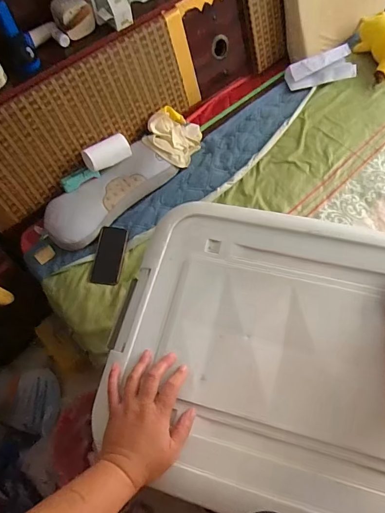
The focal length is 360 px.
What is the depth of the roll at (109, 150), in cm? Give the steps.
Endpoints: (85, 164), (128, 142)
Actual size: about 14.5 cm
Apparent size = sqrt((128 - 85)^2 + (164 - 142)^2) = 48 px
Distance from the camera = focal length * actual size / apparent size = 360 * 14.5 / 48 = 108.8 cm
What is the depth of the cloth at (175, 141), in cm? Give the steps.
Endpoints: (149, 118), (198, 149)
Actual size: about 18.5 cm
Apparent size = sqrt((198 - 149)^2 + (149 - 118)^2) = 58 px
Distance from the camera = focal length * actual size / apparent size = 360 * 18.5 / 58 = 114.8 cm
